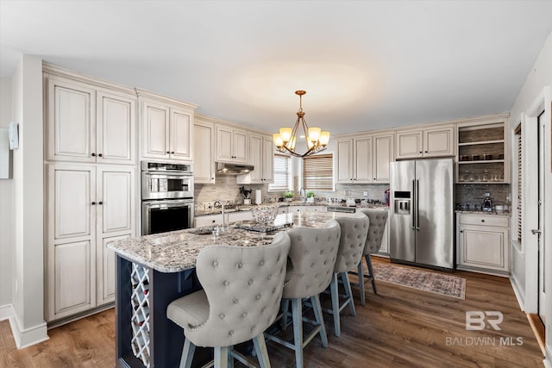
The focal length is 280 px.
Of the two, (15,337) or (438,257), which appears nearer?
(15,337)

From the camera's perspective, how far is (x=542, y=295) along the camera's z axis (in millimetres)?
2643

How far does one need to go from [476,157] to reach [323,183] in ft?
9.79

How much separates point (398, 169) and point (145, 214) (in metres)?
3.98

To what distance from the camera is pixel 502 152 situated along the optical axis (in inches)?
177

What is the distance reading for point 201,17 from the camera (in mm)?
1816

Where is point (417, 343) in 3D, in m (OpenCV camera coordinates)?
(1.19, 1.34, 2.33)

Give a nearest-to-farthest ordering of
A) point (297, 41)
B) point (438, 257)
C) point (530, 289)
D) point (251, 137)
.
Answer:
1. point (297, 41)
2. point (530, 289)
3. point (438, 257)
4. point (251, 137)

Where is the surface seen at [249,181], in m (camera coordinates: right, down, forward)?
(-0.49, -0.05, 5.20)

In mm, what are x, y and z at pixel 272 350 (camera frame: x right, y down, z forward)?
(-24, 1346, 2236)

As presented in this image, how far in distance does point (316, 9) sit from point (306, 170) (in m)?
5.19

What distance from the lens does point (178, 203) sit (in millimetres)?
3545

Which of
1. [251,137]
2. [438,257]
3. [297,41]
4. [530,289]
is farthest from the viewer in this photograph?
[251,137]

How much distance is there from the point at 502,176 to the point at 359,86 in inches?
129

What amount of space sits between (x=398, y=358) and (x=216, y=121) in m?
3.87

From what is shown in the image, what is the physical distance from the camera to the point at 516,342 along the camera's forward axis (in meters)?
2.36

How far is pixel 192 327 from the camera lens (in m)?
1.45

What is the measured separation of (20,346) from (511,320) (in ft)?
14.8

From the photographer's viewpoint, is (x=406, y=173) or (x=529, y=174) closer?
(x=529, y=174)

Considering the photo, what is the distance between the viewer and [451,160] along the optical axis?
428cm

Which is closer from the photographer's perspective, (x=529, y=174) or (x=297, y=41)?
(x=297, y=41)

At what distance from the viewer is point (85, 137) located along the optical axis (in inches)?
109

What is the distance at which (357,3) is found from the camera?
167cm
